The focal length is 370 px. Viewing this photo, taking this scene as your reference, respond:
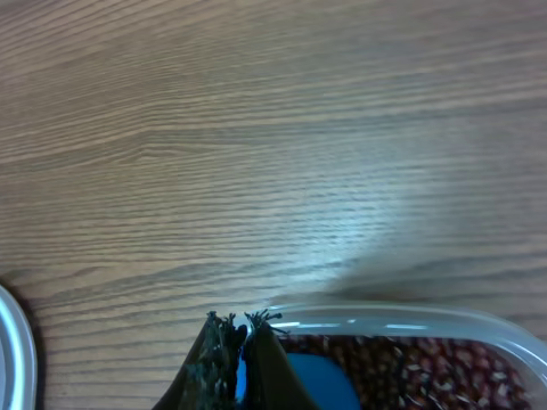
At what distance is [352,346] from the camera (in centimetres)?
19.6

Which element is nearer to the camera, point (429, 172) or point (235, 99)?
point (429, 172)

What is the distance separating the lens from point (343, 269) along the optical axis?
226 millimetres

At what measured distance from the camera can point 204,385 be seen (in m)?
0.060

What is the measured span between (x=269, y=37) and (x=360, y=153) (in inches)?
4.26

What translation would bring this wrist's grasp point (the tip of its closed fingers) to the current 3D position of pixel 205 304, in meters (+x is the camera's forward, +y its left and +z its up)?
(0.149, 0.038, -0.032)

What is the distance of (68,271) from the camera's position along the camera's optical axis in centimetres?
27.3

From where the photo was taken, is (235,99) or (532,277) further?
(235,99)

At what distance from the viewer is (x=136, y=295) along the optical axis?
0.256 metres

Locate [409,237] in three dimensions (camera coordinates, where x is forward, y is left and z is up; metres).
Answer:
(0.220, -0.079, -0.019)

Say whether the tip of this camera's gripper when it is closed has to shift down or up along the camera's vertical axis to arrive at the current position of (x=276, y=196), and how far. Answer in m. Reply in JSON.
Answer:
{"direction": "up", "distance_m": 0.040}

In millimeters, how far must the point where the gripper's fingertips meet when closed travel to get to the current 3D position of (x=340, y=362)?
120

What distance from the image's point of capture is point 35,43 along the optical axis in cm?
31.8

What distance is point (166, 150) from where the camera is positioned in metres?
0.268

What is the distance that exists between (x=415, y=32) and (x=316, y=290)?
0.174 m

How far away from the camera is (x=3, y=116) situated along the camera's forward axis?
314 millimetres

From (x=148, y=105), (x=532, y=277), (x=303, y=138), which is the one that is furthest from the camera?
(x=148, y=105)

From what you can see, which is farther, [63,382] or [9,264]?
[9,264]

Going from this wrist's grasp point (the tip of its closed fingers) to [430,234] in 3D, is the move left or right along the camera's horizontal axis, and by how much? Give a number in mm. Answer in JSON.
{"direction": "right", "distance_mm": 96}

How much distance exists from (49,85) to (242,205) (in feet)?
0.691

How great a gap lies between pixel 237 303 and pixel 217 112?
13.4cm

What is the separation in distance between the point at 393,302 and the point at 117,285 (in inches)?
7.36

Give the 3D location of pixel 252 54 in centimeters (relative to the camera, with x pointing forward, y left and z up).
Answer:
(26.4, 1.5, 10.8)

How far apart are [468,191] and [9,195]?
1.135 ft

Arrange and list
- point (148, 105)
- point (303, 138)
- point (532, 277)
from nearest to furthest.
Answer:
point (532, 277)
point (303, 138)
point (148, 105)

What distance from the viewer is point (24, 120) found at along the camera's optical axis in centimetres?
30.8

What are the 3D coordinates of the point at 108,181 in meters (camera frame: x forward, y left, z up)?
(0.276, 0.127, 0.018)
